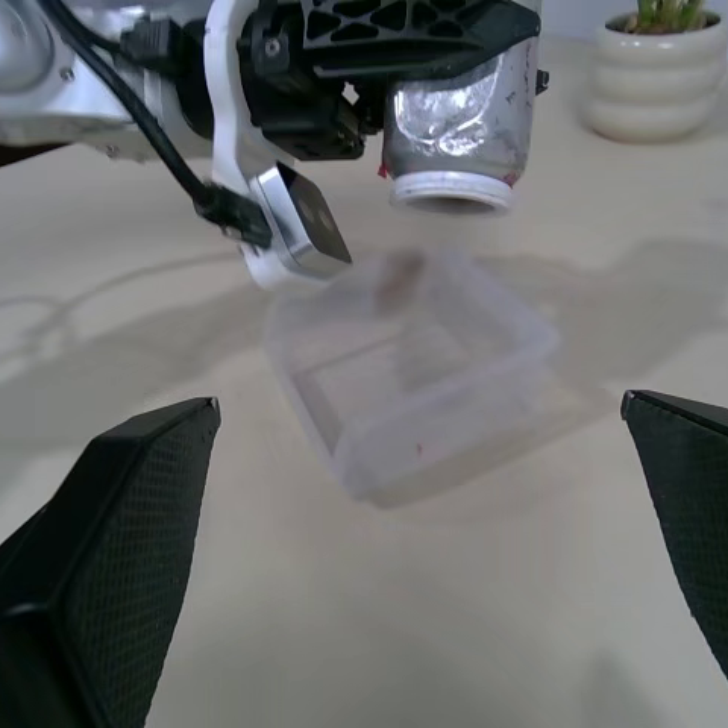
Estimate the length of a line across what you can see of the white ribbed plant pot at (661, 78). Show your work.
Physical size ≈ 10.2 cm
Endpoints: (592, 78), (722, 78)
Apparent size = 722 − 592 = 130 px
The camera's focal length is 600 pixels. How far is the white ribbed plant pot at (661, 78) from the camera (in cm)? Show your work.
Distance = focal length × physical size / apparent size = 600 × 10.2 / 130 = 47.1 cm
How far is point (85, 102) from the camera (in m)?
0.23
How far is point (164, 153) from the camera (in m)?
0.20
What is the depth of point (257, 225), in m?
0.21
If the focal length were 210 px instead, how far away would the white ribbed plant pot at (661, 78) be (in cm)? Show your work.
Distance = focal length × physical size / apparent size = 210 × 10.2 / 130 = 16.5 cm
